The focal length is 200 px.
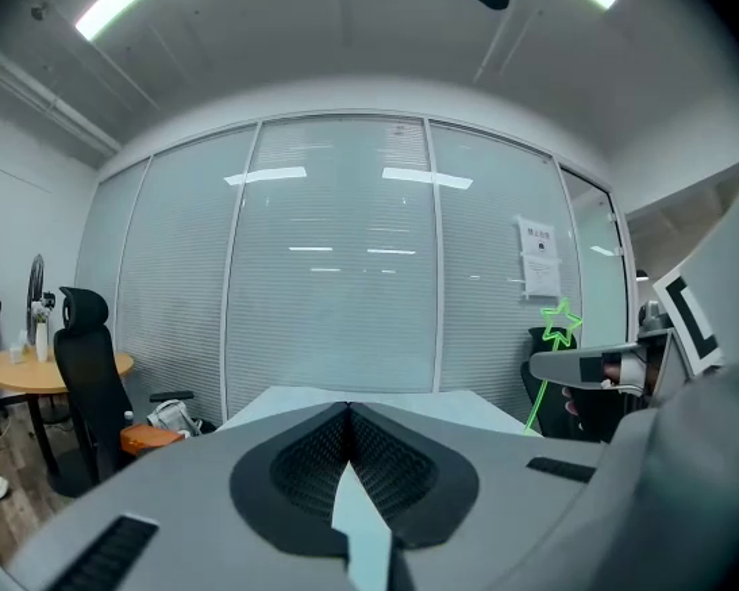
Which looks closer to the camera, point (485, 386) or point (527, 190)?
point (485, 386)

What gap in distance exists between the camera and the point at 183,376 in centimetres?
87.9

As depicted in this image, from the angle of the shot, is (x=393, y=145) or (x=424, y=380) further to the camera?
(x=393, y=145)

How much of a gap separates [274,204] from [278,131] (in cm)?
59.0

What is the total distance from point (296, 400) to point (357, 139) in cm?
144.1

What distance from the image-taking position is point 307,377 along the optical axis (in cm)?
91.6

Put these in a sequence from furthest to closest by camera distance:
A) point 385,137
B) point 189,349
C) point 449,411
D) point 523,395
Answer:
point 385,137 → point 523,395 → point 189,349 → point 449,411

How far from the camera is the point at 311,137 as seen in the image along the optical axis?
106.6 centimetres

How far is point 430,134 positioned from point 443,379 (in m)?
1.45

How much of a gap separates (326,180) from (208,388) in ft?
4.41

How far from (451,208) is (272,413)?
128.5cm

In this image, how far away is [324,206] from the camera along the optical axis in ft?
3.33

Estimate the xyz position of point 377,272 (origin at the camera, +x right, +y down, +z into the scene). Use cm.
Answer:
(4.0, -11.2, 99.0)

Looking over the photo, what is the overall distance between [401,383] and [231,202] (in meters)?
1.38

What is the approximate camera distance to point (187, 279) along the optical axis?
3.071 ft

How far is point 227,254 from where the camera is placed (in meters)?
0.96

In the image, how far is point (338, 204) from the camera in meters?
1.02

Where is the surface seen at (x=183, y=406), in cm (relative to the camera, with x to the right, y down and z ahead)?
(-89.2, 53.6, 68.1)

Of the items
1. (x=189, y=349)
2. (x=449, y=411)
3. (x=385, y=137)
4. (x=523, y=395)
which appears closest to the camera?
(x=449, y=411)

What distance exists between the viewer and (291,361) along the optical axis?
92.1 centimetres

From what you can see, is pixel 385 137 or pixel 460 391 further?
pixel 385 137

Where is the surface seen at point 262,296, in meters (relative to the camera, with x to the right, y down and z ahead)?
(-0.536, 0.005, 0.948)

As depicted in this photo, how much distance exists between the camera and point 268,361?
0.92 m
